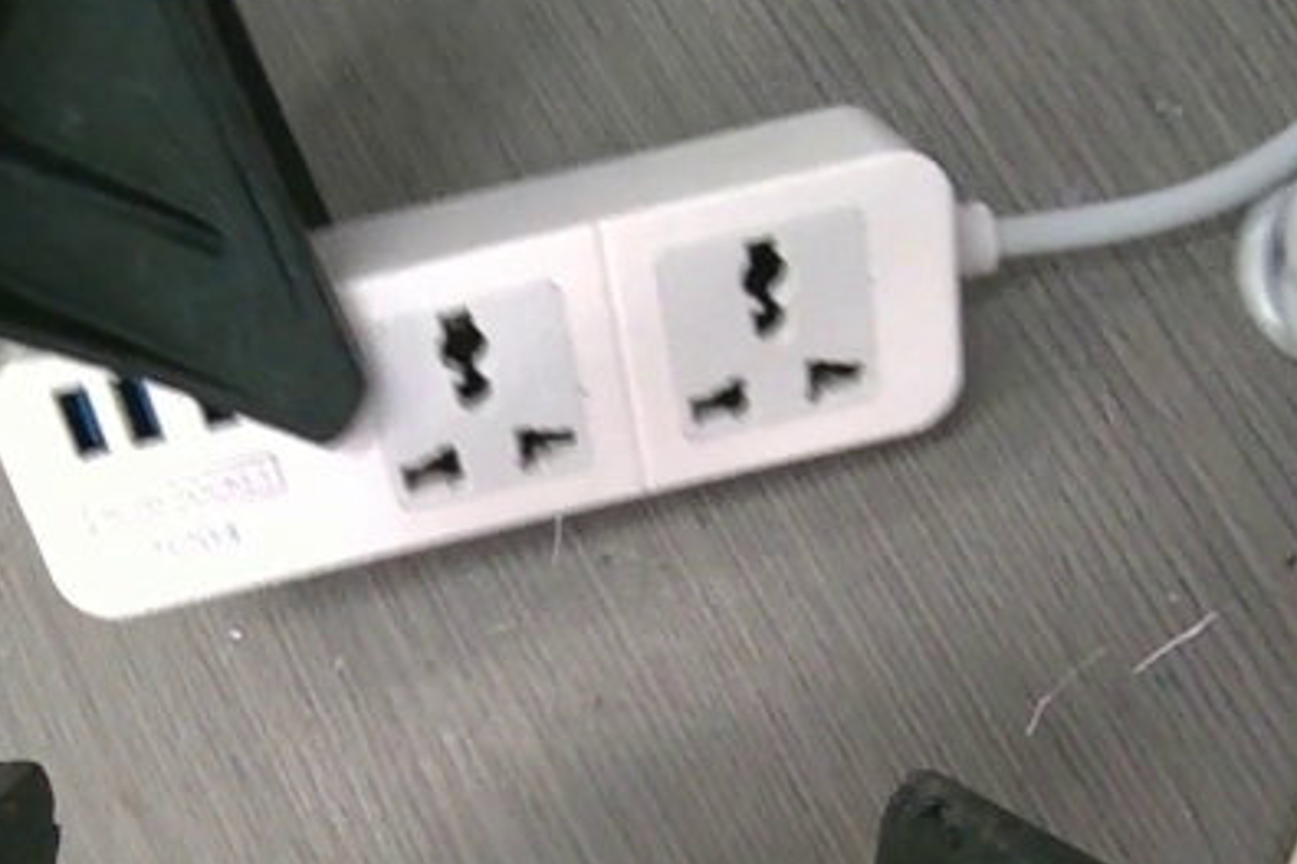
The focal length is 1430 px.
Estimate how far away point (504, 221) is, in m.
0.223
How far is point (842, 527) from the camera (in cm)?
26.7
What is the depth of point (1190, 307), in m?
0.254
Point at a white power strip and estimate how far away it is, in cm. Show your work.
Pixel: (658, 320)
Edge pixels: (9, 474), (952, 253)
Apparent span = sqrt((952 - 9)^2 + (474 - 253)^2) = 969 px
Physical span: about 15.6 cm
Distance from the camera = focal length * physical span / apparent span = 1430 * 15.6 / 969 = 23.0 cm
